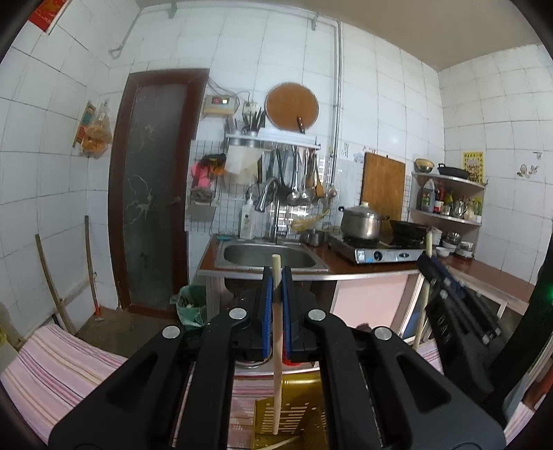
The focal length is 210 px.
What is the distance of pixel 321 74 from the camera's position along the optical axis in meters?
1.296

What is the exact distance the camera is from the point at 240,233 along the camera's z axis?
1339 millimetres

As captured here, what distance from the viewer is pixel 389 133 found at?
4.820 ft

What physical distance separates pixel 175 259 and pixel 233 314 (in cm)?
147.0

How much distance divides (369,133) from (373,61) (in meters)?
0.736

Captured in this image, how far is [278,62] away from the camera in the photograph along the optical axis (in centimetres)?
122.8

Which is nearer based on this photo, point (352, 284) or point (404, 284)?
point (352, 284)

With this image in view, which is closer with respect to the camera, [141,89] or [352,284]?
[352,284]

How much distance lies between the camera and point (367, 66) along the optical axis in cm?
134.2

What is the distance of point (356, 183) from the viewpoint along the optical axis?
1470mm

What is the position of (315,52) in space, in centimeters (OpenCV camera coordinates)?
(29.8, -129.3, 125.4)

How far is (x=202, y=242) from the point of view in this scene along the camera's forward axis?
4.430 ft

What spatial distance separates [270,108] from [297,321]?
1.418 m

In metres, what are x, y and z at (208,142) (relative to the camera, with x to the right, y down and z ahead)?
(-0.430, -0.492, 1.248)

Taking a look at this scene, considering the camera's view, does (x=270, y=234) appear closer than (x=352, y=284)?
No

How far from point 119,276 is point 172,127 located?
1.186 m

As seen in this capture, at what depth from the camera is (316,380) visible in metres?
0.174

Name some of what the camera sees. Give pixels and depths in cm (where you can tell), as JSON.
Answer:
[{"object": "door", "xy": [151, 186], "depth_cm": 125.2}, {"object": "yellow slotted holder", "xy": [289, 415]}, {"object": "pale wooden chopstick", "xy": [277, 346], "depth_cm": 10.1}, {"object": "steel sink", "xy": [267, 254]}, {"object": "pot", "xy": [363, 222], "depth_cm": 108.5}, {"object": "pink striped cloth", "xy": [51, 367]}]
